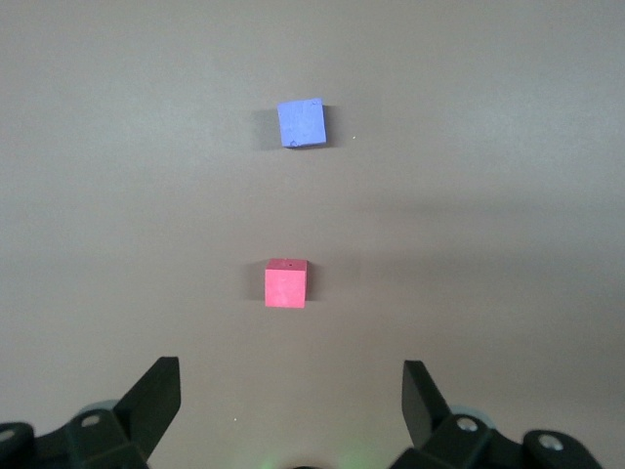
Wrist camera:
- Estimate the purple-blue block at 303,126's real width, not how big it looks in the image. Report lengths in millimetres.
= 59
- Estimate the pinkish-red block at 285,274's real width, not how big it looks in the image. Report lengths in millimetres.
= 62
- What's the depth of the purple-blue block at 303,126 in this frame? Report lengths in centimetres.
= 51.9
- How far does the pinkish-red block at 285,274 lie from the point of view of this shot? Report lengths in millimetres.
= 565
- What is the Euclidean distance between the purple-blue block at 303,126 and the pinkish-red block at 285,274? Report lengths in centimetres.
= 21.3
